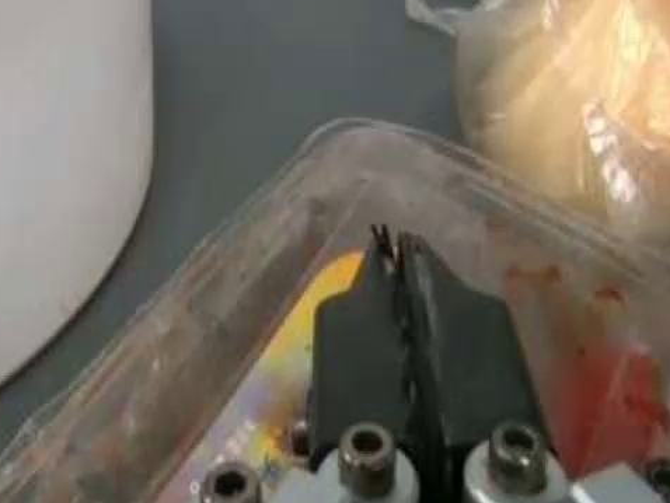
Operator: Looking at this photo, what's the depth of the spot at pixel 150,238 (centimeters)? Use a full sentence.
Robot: In this image, the depth of the spot at pixel 150,238 is roughly 21.6 centimeters.
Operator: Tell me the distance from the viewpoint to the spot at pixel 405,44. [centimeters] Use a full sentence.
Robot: The spot at pixel 405,44 is at a depth of 28.8 centimeters.
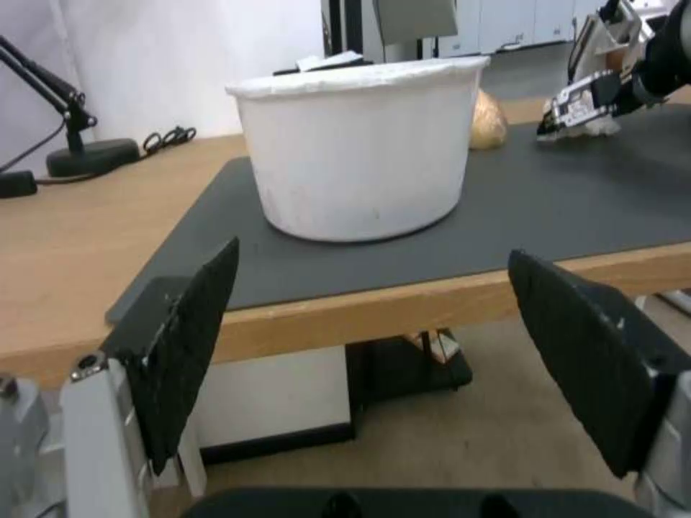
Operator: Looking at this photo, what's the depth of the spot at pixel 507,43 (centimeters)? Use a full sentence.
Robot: In this image, the depth of the spot at pixel 507,43 is roughly 279.7 centimeters.
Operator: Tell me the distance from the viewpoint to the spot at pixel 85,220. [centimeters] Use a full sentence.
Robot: The spot at pixel 85,220 is at a depth of 40.1 centimeters.
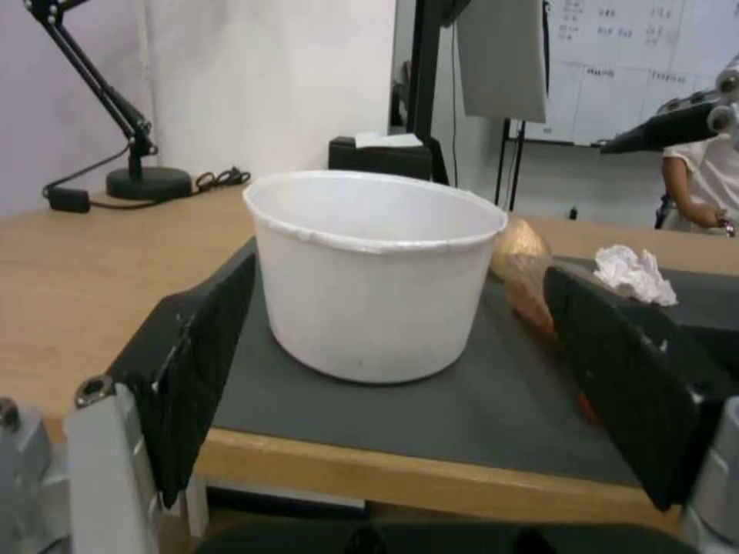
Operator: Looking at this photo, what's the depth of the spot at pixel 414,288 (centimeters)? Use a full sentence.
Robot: In this image, the depth of the spot at pixel 414,288 is roughly 25.5 centimeters.
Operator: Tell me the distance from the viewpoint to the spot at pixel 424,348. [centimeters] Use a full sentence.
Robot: The spot at pixel 424,348 is at a depth of 28.4 centimeters.
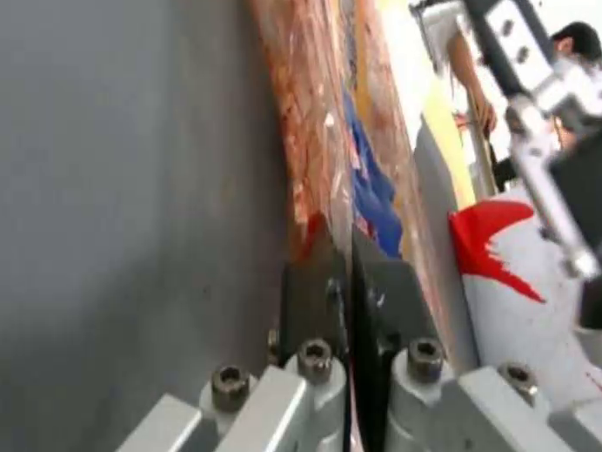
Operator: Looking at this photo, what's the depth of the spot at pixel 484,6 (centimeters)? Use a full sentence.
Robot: In this image, the depth of the spot at pixel 484,6 is roughly 17.5 centimeters.
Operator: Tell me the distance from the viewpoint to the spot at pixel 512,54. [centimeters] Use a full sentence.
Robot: The spot at pixel 512,54 is at a depth of 17.1 centimeters.
